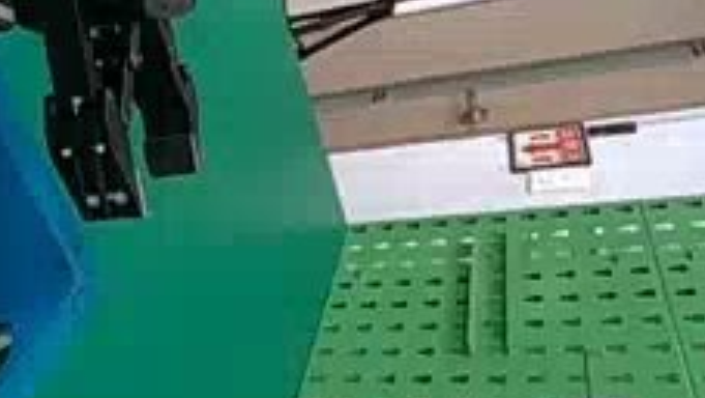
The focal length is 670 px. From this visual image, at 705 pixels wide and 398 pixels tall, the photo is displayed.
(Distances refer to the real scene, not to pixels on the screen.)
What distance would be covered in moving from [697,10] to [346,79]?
0.99 m

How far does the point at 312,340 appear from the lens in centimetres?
101.8

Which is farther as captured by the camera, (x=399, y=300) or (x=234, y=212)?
(x=399, y=300)

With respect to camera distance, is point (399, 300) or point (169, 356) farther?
point (399, 300)

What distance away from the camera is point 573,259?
1.06m

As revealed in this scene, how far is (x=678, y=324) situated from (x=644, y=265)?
122 mm

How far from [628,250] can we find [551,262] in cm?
11.4

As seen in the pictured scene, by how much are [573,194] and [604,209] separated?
0.845 feet

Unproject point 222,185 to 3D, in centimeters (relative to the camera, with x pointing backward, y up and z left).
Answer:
(-82.3, 1.8, 16.3)

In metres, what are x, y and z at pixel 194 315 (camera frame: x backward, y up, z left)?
(-0.715, -0.125, 0.172)

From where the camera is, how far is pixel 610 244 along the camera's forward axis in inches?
41.95

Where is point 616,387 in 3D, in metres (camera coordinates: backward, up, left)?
(-0.853, -0.230, -0.320)

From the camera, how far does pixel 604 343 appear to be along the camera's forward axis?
0.91m

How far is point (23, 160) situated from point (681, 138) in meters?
1.41

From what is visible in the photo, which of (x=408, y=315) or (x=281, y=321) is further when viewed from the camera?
(x=408, y=315)

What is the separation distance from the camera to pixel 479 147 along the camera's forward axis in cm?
161.2

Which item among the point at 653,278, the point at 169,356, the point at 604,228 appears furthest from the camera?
the point at 604,228

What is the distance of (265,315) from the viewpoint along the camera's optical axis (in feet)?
2.90

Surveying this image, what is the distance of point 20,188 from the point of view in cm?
35.2

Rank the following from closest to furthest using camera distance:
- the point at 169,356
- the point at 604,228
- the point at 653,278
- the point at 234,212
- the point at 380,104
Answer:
the point at 169,356, the point at 234,212, the point at 653,278, the point at 604,228, the point at 380,104

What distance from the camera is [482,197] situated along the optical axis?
4.729 ft

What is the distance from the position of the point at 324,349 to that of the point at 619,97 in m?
1.01

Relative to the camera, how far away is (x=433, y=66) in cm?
199.6
